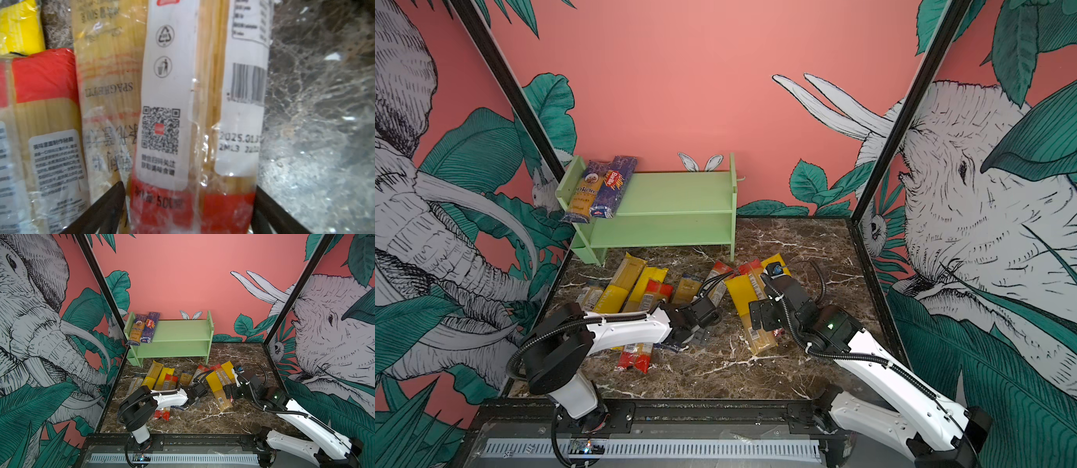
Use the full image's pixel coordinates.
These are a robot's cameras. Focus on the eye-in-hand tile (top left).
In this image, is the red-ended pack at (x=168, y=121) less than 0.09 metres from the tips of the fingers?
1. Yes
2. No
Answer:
1
